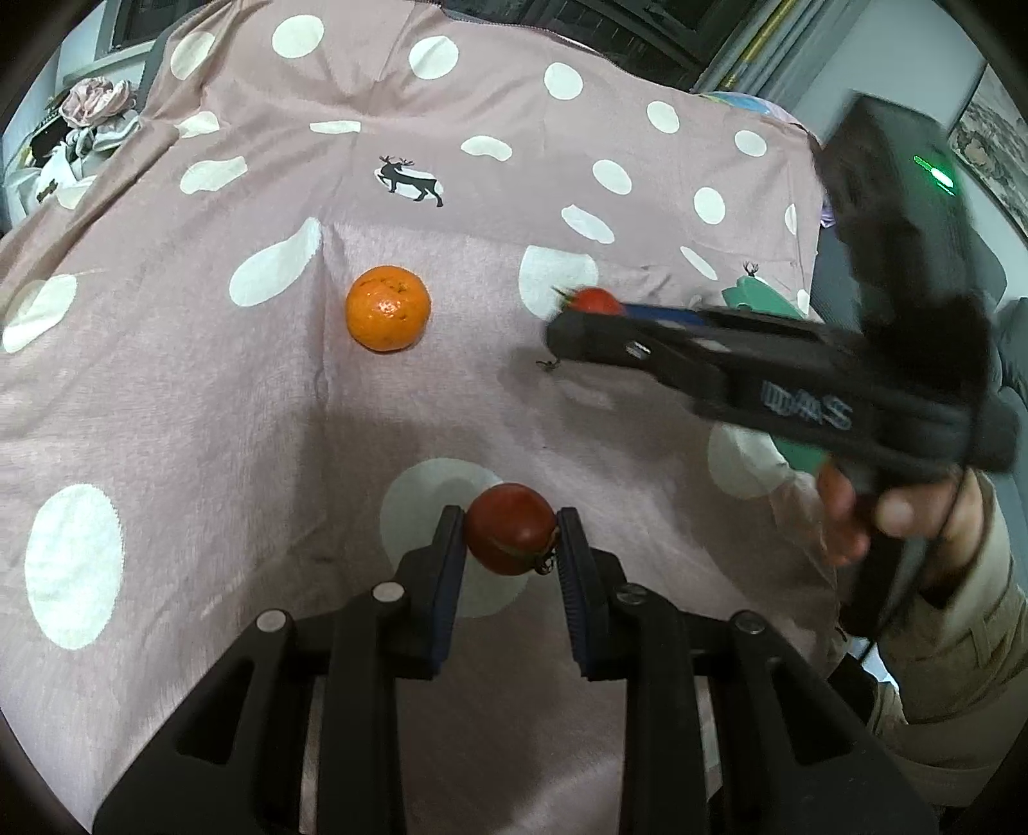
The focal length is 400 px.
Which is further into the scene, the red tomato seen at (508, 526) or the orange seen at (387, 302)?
the orange

